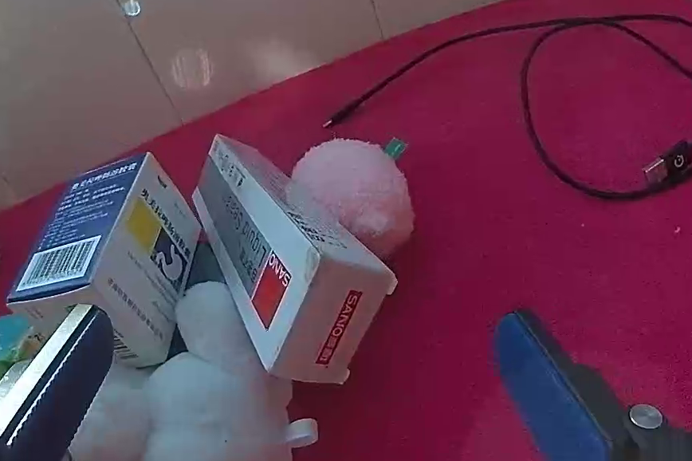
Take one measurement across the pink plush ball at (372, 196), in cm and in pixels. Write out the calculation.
True size ≈ 6.6 cm
Opposite edges: (307, 151), (414, 226)
Size in pixels = √((414 − 307)² + (226 − 151)²) = 131 px
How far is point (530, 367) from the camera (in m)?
0.088
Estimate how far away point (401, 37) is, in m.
0.414
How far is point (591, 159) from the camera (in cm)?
23.0
